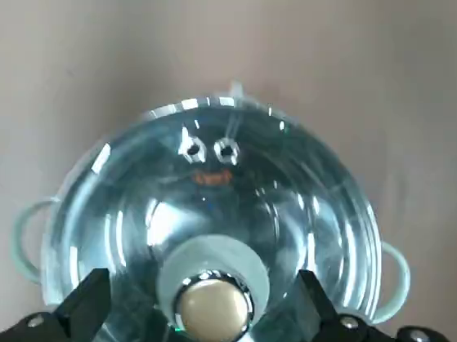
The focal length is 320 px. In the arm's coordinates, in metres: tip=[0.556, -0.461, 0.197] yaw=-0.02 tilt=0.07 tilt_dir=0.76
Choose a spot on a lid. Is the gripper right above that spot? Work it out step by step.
Lid: at (205, 205)
Spot straight below the gripper: (205, 275)
Gap right in the image ≈ -0.001 m
Gap up in the image ≈ 0.020 m
Image right, in the arm's axes = (cos(yaw), sin(yaw)) = (cos(-0.02), sin(-0.02)) = (1.000, -0.020)
Image up, in the arm's axes = (-sin(yaw), cos(yaw)) = (0.020, 1.000)
Move = gap right × image right + gap up × image up = -0.001 × (1.000, -0.020) + 0.020 × (0.020, 1.000) = (-0.001, 0.020) m
Target = tip + move = (0.556, -0.461) + (-0.001, 0.020) = (0.555, -0.441) m
Length of the move = √((-0.001)² + 0.020²) = 0.02002 m
Lined up (within 0.02 m)? 0.02002 ≥ 0.02, so no
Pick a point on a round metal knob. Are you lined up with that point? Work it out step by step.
Round metal knob: at (214, 310)
Spot straight below the gripper: (205, 275)
Gap right in the image ≈ 0.004 m
Gap up in the image ≈ -0.016 m
Image right, in the arm's axes = (cos(yaw), sin(yaw)) = (cos(-0.02), sin(-0.02)) = (1.000, -0.020)
Image up, in the arm's axes = (-sin(yaw), cos(yaw)) = (0.020, 1.000)
Move = gap right × image right + gap up × image up = 0.004 × (1.000, -0.020) + (-0.016) × (0.020, 1.000) = (0.004, -0.016) m
Target = tip + move = (0.556, -0.461) + (0.004, -0.016) = (0.560, -0.477) m
Length of the move = √(0.004² + (-0.016)²) = 0.016 m
Lined up (within 0.02 m)? 0.016 < 0.02, so yes
